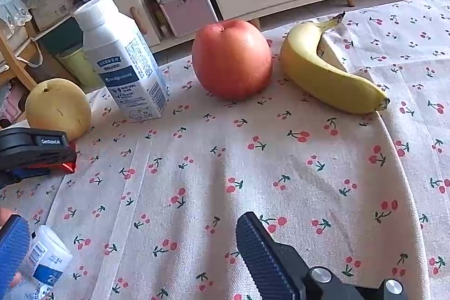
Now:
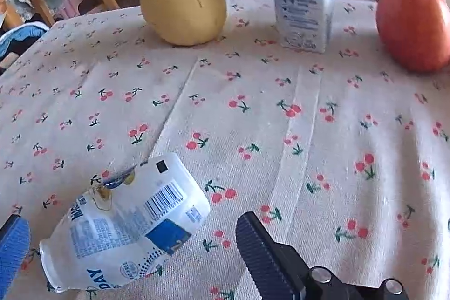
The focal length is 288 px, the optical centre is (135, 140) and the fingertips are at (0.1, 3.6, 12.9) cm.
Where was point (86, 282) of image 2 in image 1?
out of view
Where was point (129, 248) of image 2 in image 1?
[26, 284]
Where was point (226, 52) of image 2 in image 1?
[93, 140]
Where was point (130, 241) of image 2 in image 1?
[27, 281]
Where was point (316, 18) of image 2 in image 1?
[141, 96]
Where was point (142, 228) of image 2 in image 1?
[30, 272]
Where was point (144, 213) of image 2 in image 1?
[27, 261]
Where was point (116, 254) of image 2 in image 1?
[21, 289]
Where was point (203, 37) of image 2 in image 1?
[76, 133]
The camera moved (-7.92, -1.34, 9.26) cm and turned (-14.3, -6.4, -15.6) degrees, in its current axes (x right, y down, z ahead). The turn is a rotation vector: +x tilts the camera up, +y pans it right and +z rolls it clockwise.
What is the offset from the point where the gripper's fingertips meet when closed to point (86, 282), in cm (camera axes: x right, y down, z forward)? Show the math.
Match in image 1: out of view, so can't triangulate
Estimated depth ≈ 12.7 cm
Right of the camera ≈ -2.4 cm
Down from the camera ≈ 7.0 cm
Offset = (right, down, depth) - fingertips = (-2.4, 7.0, 12.7) - (0.1, 3.6, 12.9) = (-2.5, 3.4, -0.2) cm
Would closing now pinch that exact spot? no
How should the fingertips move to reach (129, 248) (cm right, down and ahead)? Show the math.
Match in image 1: (26, 284)
Lens distortion: too large to triangulate
Estimated depth ≈ 12.5 cm
Right of the camera ≈ -0.3 cm
Down from the camera ≈ 4.9 cm
Offset = (right, down, depth) - fingertips = (-0.3, 4.9, 12.5) - (0.1, 3.6, 12.9) = (-0.4, 1.3, -0.4) cm
Would closing now pinch that exact spot? maybe
